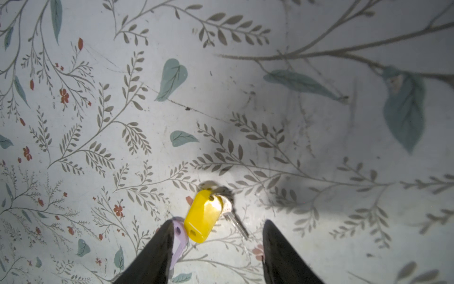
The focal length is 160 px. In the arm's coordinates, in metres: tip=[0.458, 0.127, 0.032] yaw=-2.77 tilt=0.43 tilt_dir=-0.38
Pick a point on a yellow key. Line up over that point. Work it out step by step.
Yellow key: pixel (205, 209)
Spot straight below the gripper: (229, 210)
Error right in the image ≈ -0.017 m
Error up in the image ≈ -0.001 m
Image right, in the arm's axes = (cos(yaw), sin(yaw)) = (cos(-2.77), sin(-2.77)) = (-0.932, -0.363)
Image up, in the arm's axes = (-sin(yaw), cos(yaw)) = (0.363, -0.932)
Move = error right × image right + error up × image up = -0.017 × (-0.932, -0.363) + (-0.001) × (0.363, -0.932) = (0.015, 0.007) m
Target = tip + move = (0.458, 0.127) + (0.015, 0.007) = (0.473, 0.134) m
Distance to move = √(0.015² + 0.007²) = 0.017 m
Lined up before the move (within 0.02 m)? 0.017 < 0.02, so yes
